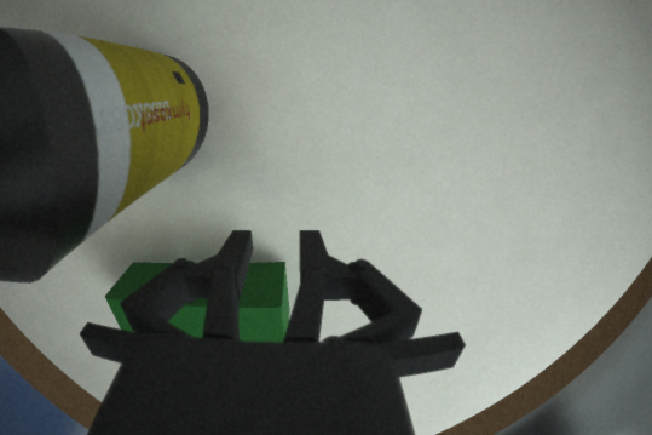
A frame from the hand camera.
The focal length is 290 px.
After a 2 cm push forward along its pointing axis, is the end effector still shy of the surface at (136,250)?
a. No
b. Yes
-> b. Yes
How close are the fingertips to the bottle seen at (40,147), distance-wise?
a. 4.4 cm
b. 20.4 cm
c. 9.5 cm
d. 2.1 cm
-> c. 9.5 cm
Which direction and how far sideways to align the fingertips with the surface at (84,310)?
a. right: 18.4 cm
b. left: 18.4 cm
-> b. left: 18.4 cm
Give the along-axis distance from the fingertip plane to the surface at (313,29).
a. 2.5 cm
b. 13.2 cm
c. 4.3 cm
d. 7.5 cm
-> c. 4.3 cm
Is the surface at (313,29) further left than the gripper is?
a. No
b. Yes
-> a. No
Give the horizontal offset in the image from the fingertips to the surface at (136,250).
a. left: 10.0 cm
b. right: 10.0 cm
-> a. left: 10.0 cm
